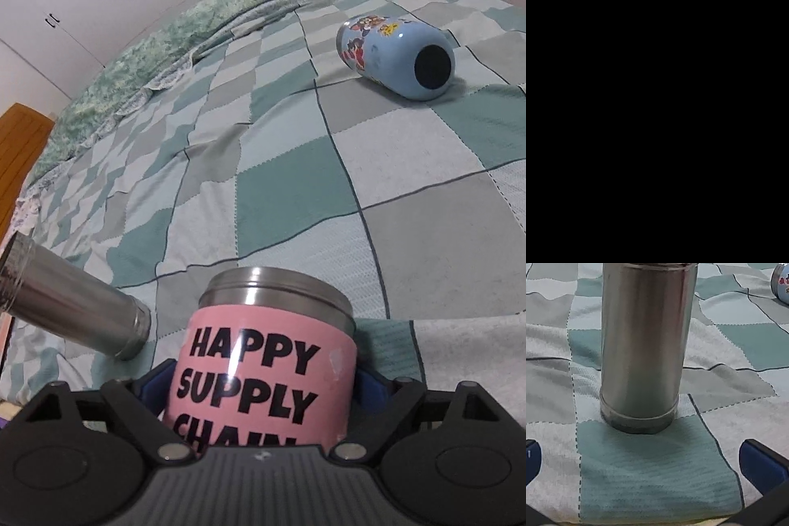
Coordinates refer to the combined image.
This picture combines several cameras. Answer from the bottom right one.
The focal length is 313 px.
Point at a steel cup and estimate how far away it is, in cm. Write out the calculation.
Pixel: (649, 329)
Opposite edges: (601, 326), (688, 330)
Span in the image = sqrt((688 - 601)^2 + (330 - 326)^2) = 87 px
Real span ≈ 5.7 cm
Depth = focal length * real span / span in the image = 313 * 5.7 / 87 = 20.5 cm
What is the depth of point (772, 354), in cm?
34.0
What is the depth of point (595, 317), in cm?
39.3
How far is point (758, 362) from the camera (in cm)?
32.4
